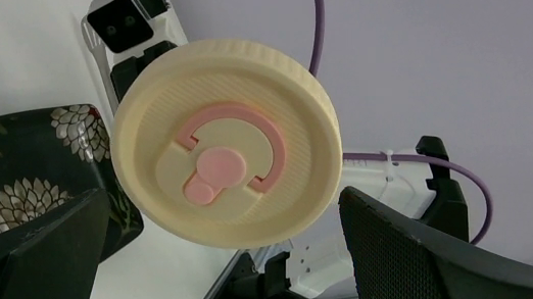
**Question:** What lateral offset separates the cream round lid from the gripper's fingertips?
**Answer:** Right 0.3 cm

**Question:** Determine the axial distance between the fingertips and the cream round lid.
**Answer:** 4.2 cm

